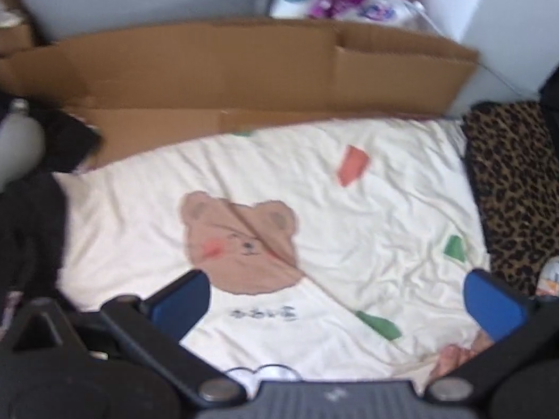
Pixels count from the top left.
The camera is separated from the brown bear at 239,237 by 68.1 cm.
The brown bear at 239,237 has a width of 20.0 cm.
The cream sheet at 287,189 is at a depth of 73.4 cm.
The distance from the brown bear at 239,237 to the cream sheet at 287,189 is 12.8 cm.
